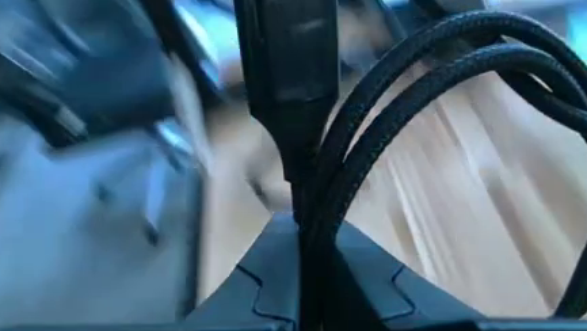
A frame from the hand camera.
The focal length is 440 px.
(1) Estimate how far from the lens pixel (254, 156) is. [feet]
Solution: 2.0
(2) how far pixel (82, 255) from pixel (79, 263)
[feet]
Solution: 0.1
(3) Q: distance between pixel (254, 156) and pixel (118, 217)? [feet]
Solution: 4.5
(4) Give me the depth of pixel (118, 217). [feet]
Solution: 5.9
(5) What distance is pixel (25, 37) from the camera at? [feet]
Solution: 4.9
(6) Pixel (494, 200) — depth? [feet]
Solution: 1.5
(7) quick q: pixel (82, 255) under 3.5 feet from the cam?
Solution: No.
